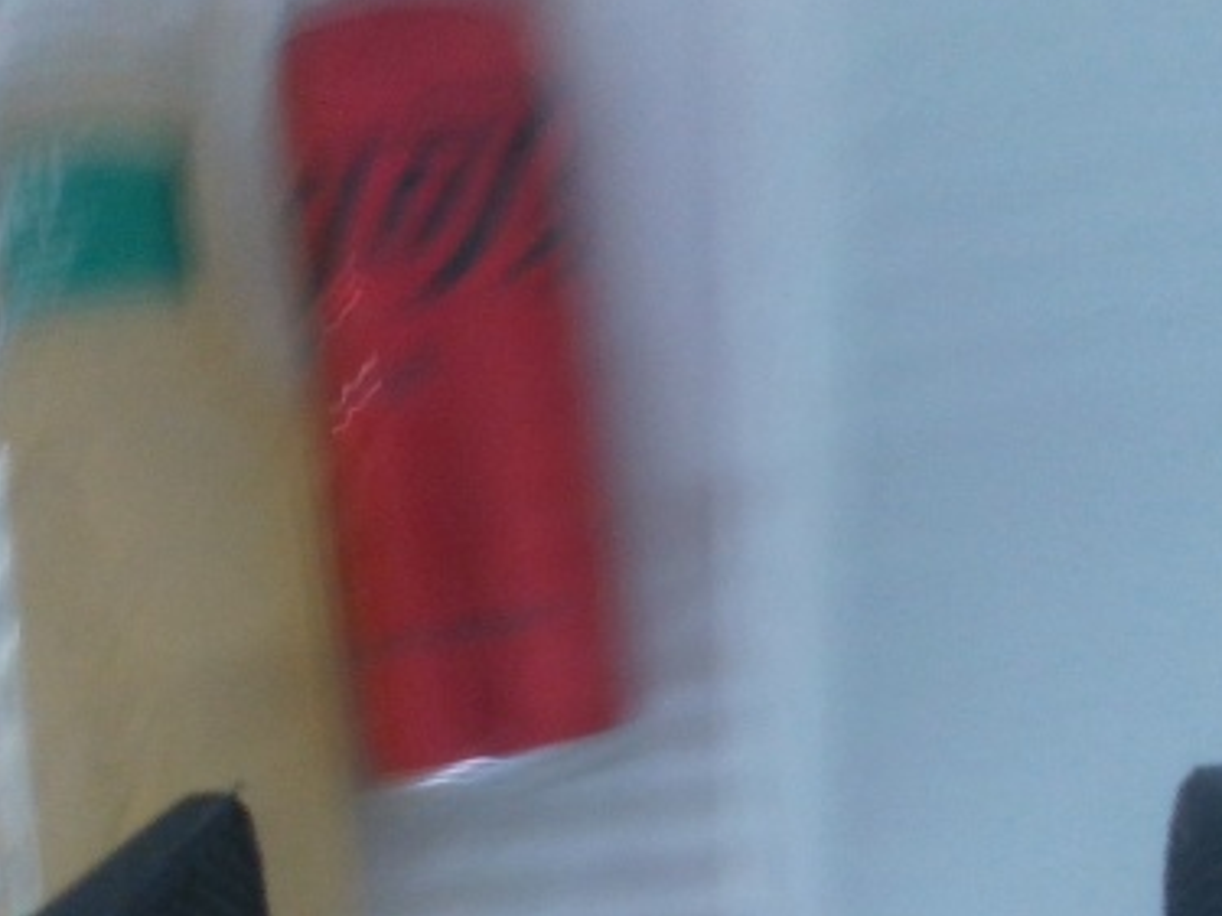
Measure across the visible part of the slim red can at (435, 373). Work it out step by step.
Real span ~ 5.1 cm
Edge pixels: (318, 389), (589, 353)
Span in pixels = sqrt((589 - 318)**2 + (389 - 353)**2) = 273 px
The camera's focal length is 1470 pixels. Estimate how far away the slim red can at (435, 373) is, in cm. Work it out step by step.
Distance from the camera = focal length * real span / span in pixels = 1470 * 5.1 / 273 = 27.5 cm
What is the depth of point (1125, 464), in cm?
32.0
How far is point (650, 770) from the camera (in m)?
0.326
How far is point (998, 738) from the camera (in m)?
0.324
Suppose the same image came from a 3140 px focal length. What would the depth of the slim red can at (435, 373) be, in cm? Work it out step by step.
Distance from the camera = focal length * real span / span in pixels = 3140 * 5.1 / 273 = 58.7 cm
